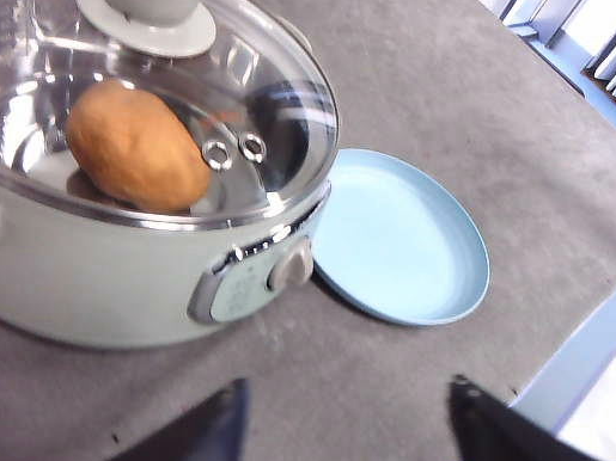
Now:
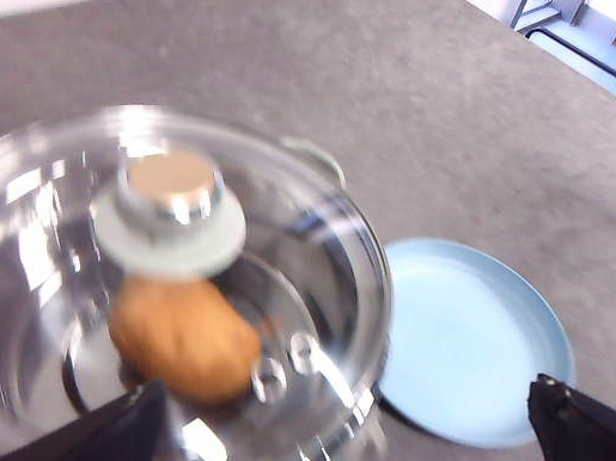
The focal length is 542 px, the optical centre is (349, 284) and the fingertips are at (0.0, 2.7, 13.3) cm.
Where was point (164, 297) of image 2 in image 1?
[126, 103]
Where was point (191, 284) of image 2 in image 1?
[155, 99]
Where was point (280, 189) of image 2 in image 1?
[260, 60]
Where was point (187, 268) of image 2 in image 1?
[154, 49]
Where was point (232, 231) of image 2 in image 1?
[203, 34]
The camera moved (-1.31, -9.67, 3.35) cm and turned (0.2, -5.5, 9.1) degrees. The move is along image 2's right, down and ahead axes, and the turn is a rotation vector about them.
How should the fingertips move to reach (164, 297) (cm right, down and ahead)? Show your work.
In image 1: (126, 103)
Lens distortion: small
Corrected for the turn = (126, 103) rotated by (-0.2, 5.5, -9.1) degrees = (160, 144)
Shift in y = 144 - 297 = -153 px
Pixels from centre = 144 - 284 = -140 px
Depth = (focal length · move down - pixels from centre · move ahead) / shift = (542 · (-9.67) - (-140) · 3.35) / (-153) = (-5241.14 - (-469)) / (-153) = -4772.14 / (-153) = 31.2 cm
Right of the camera = (x - centre x) · depth / focal length = (164 - 349) · 31.2 / 542 = -10.6 cm
Down from the camera = (y - centre y) · depth / focal length = (297 - 284) · 31.2 / 542 = 0.7 cm
Offset = (right, down, depth) - fingertips = (-10.6, 0.7, 31.2) - (0.0, 2.7, 13.3) = (-10.6, -2.0, 17.9) cm
If I closed now, would that point be between the fingertips? no
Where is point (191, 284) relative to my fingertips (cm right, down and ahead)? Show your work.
In image 1: (155, 99)
Lens distortion: small
Corrected for the turn = (155, 99) rotated by (-0.2, 5.5, -9.1) degrees = (186, 135)
Shift in y = 135 - 284 = -149 px
Pixels from centre = 135 - 284 = -149 px
Depth = (focal length · move down - pixels from centre · move ahead) / shift = (542 · (-9.67) - (-149) · 3.35) / (-149) = (-5241.14 - (-499.15)) / (-149) = -4741.99 / (-149) = 31.8 cm
Right of the camera = (x - centre x) · depth / focal length = (191 - 349) · 31.8 / 542 = -9.3 cm
Down from the camera = (y - centre y) · depth / focal length = (284 - 284) · 31.8 / 542 = 0.0 cm
Offset = (right, down, depth) - fingertips = (-9.3, 0.0, 31.8) - (0.0, 2.7, 13.3) = (-9.3, -2.7, 18.5) cm
If I closed now, would that point be between the fingertips? no
